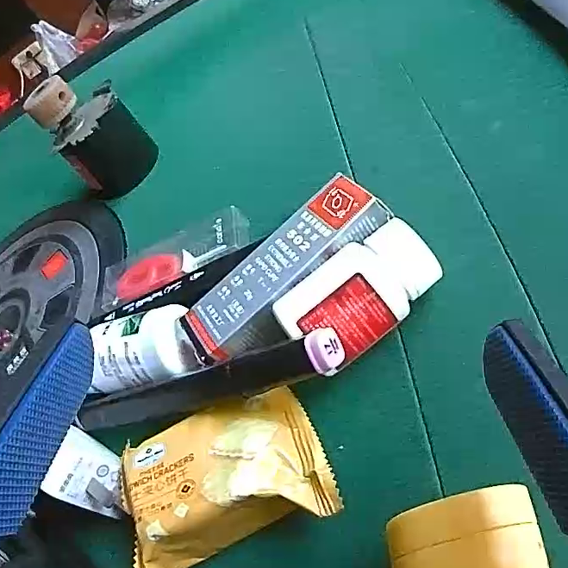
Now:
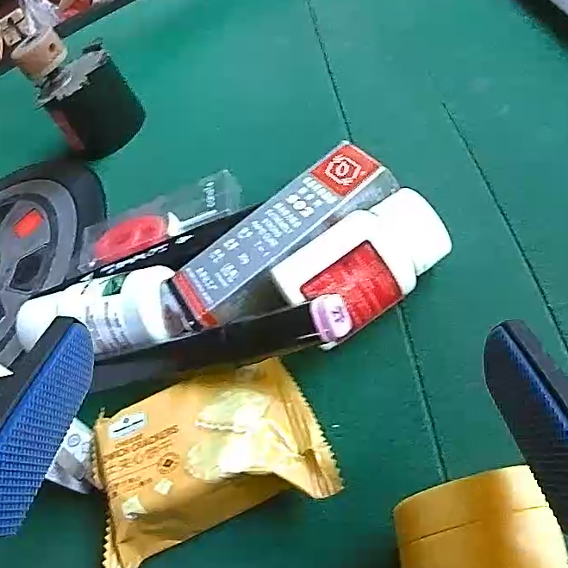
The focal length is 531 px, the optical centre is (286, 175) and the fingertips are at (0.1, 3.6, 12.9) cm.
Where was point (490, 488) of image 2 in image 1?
[470, 508]
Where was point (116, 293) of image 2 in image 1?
[134, 332]
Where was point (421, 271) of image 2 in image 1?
[415, 298]
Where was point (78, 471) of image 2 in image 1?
[108, 498]
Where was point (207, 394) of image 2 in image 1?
[219, 423]
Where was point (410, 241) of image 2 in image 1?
[401, 270]
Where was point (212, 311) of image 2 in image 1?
[222, 346]
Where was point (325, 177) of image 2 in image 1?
[321, 211]
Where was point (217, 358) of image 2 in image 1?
[226, 391]
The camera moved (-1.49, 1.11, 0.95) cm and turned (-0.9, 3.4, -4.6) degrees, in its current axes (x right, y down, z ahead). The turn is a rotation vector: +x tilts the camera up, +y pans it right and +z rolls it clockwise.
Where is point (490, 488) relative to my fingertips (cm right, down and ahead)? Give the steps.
In image 1: (470, 508)
Lens distortion: too large to triangulate
Estimated depth ≈ 10.0 cm
Right of the camera ≈ 4.7 cm
Down from the camera ≈ 7.2 cm
From the fingertips = (right, down, depth) - fingertips = (4.7, 7.2, 10.0) - (0.1, 3.6, 12.9) = (4.6, 3.6, -2.9) cm
Between the fingers? no
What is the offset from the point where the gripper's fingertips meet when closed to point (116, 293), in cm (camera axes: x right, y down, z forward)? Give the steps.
In image 1: (134, 332)
Lens distortion: too large to triangulate
Estimated depth ≈ 19.4 cm
Right of the camera ≈ -6.6 cm
Down from the camera ≈ 4.6 cm
From the fingertips = (right, down, depth) - fingertips = (-6.6, 4.6, 19.4) - (0.1, 3.6, 12.9) = (-6.7, 1.0, 6.5) cm
Between the fingers? no
